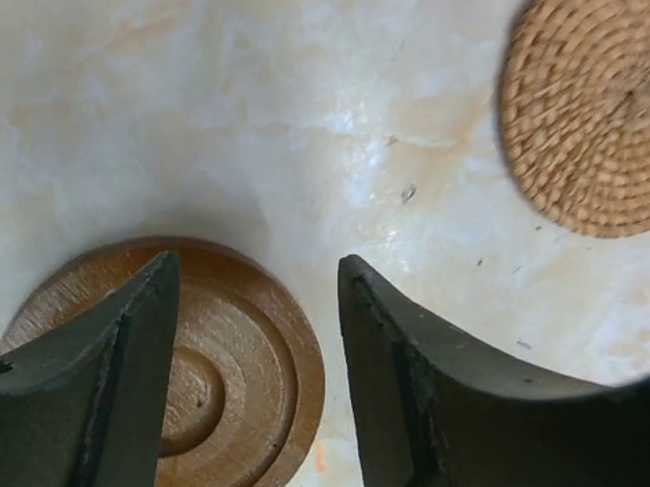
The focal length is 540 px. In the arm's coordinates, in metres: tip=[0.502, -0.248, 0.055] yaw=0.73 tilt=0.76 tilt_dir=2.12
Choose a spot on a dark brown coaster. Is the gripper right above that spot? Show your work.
Dark brown coaster: at (222, 379)
Spot straight below the gripper: (244, 245)
Gap right in the image ≈ -0.009 m
Gap up in the image ≈ -0.044 m
Image right, in the arm's axes = (cos(yaw), sin(yaw)) = (cos(0.73), sin(0.73)) = (0.745, 0.667)
Image up, in the arm's axes = (-sin(yaw), cos(yaw)) = (-0.667, 0.745)
Move = gap right * image right + gap up * image up = -0.009 * (0.745, 0.667) + (-0.044) * (-0.667, 0.745) = (0.023, -0.039) m
Goal = tip + move = (0.502, -0.248) + (0.023, -0.039) = (0.525, -0.287) m
Distance to move = sqrt(0.023^2 + (-0.039)^2) = 0.045 m
Lined up (within 0.02 m)? 0.045 >= 0.02, so no
